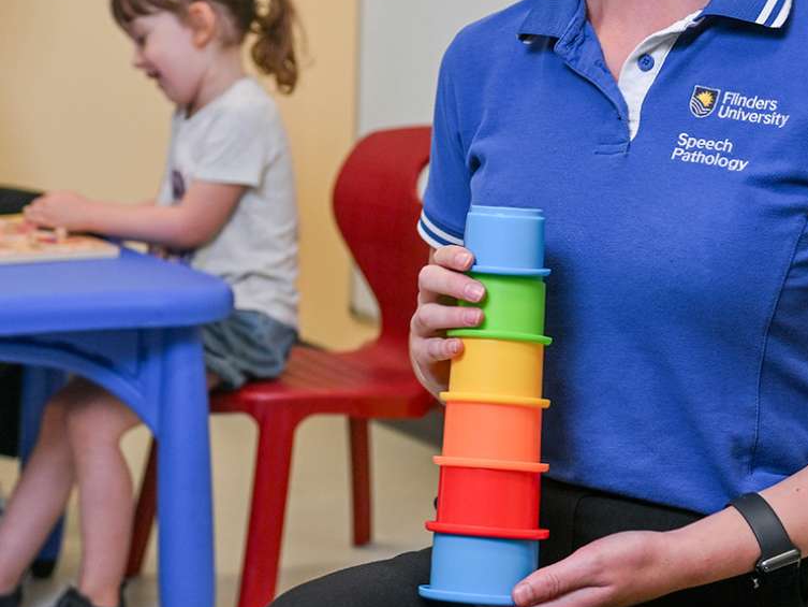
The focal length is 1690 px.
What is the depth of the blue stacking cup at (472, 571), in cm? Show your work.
Edge pixels: (430, 562), (537, 569)
True size ≈ 7.7 cm
Apparent size = √((537 - 430)² + (569 - 562)²) = 107 px
Depth = focal length · true size / apparent size = 1690 · 7.7 / 107 = 121.6 cm
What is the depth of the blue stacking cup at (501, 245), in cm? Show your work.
Edge pixels: (463, 241), (544, 241)
True size ≈ 5.9 cm
Apparent size = 544 - 463 = 81 px
Depth = focal length · true size / apparent size = 1690 · 5.9 / 81 = 123.1 cm
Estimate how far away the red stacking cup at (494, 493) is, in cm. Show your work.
Edge pixels: (428, 526), (546, 534)
True size ≈ 8.5 cm
Apparent size = √((546 - 428)² + (534 - 526)²) = 118 px
Depth = focal length · true size / apparent size = 1690 · 8.5 / 118 = 121.7 cm
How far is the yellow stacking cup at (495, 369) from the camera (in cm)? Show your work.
Edge pixels: (450, 368), (542, 375)
True size ≈ 6.7 cm
Apparent size = √((542 - 450)² + (375 - 368)²) = 92 px
Depth = focal length · true size / apparent size = 1690 · 6.7 / 92 = 123.1 cm
